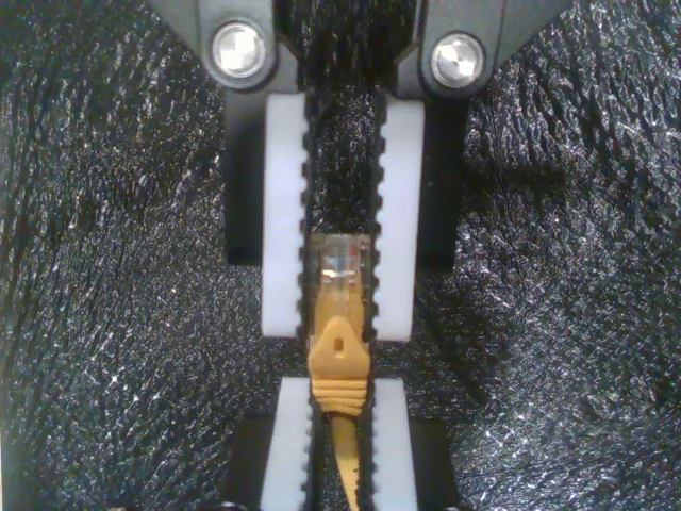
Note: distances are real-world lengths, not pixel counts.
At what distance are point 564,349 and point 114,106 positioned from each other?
29.5 cm

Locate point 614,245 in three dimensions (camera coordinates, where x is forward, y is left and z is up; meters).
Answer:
(0.351, -0.143, 0.004)

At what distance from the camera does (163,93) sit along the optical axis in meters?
0.388

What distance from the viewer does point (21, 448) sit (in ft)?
1.276

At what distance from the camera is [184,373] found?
14.84 inches

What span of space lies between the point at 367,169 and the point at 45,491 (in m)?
0.268

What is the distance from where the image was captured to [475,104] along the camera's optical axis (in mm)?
364

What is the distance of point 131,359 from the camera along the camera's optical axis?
382 millimetres

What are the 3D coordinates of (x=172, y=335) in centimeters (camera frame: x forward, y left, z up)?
(38.0, 10.2, -4.8)

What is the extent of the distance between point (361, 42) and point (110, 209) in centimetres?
17.8

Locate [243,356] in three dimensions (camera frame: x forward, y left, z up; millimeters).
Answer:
(373, 60, -59)

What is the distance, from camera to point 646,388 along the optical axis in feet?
1.128

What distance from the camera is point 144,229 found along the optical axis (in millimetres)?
386

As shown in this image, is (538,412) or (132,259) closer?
(538,412)

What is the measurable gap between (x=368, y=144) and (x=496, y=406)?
6.36 inches

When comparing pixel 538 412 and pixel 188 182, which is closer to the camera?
pixel 538 412

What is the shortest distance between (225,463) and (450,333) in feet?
0.482

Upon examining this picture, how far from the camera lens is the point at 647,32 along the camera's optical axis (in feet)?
1.148

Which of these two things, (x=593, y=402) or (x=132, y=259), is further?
(x=132, y=259)

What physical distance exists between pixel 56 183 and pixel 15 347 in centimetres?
10.2

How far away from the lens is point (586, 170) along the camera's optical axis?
0.354 metres
